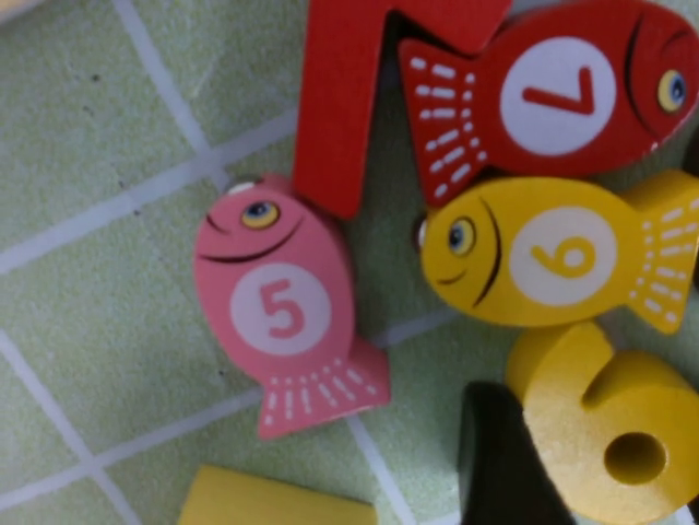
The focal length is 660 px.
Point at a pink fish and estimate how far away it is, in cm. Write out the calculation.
Pixel: (273, 270)
Endpoints: (239, 185), (328, 422)
Size in the image = √((328 - 239)² + (422 - 185)²) = 253 px
Actual size ≈ 3.8 cm
Depth = focal length · actual size / size in the image = 660 · 3.8 / 253 = 9.9 cm
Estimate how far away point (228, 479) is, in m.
0.115
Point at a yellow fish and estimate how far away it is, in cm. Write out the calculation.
Pixel: (522, 251)
Endpoints: (558, 178), (558, 324)
Size in the image = 324 - 178 = 146 px
Actual size ≈ 2.1 cm
Depth = focal length · actual size / size in the image = 660 · 2.1 / 146 = 9.5 cm
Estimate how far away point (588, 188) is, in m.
0.088
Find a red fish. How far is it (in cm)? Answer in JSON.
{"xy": [585, 82], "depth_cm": 8.3}
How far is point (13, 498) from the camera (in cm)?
12.0
